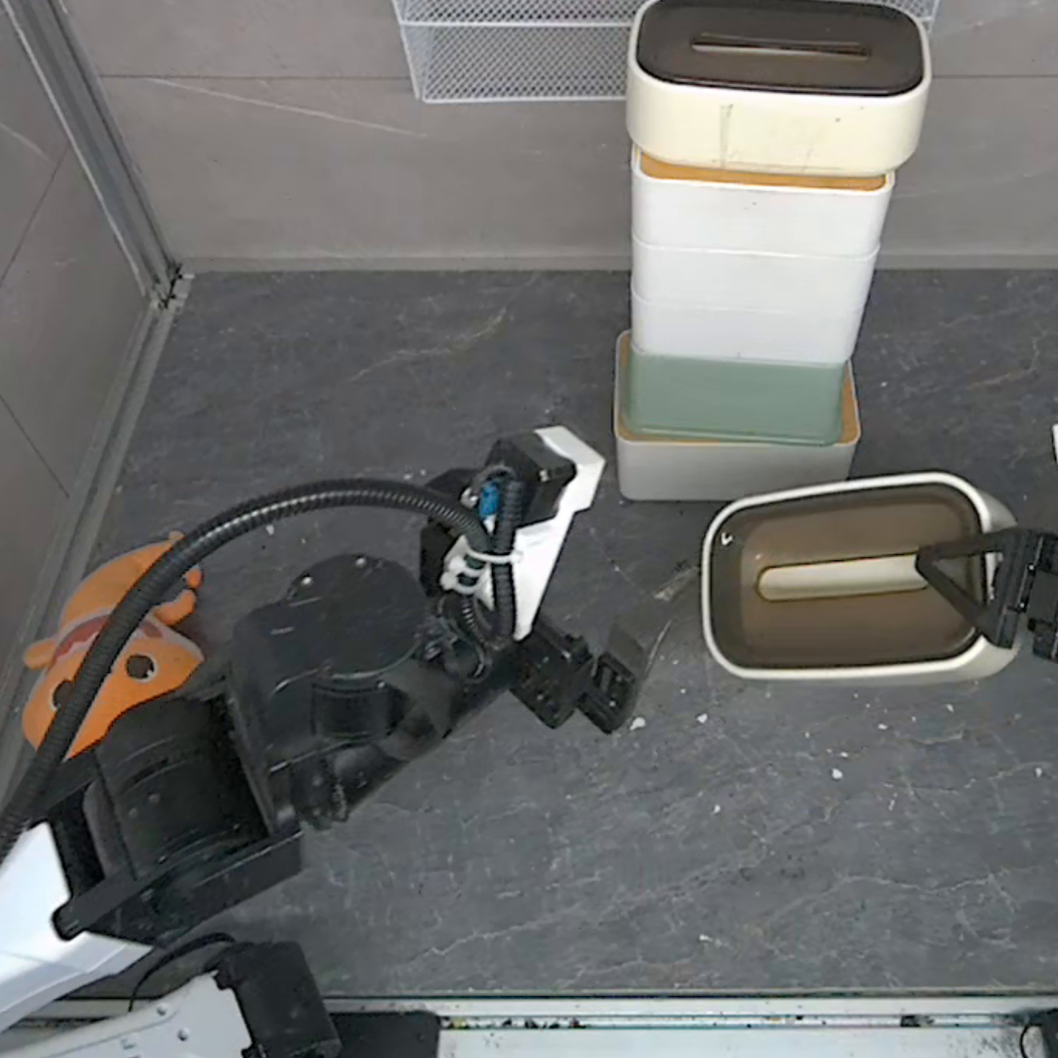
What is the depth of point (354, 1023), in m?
0.765
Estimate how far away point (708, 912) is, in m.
0.820
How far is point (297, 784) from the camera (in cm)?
47.6
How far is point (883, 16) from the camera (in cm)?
77.4
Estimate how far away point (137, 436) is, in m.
1.111
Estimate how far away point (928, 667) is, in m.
0.665
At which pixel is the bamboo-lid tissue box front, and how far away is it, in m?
(737, 301), 0.865 m
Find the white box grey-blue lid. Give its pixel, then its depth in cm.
(737, 301), 86.5 cm
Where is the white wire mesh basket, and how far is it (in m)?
(481, 10), 0.904 m
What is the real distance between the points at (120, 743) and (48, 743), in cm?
3.4
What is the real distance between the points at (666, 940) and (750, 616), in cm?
24.7
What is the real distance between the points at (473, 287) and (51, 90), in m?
0.439
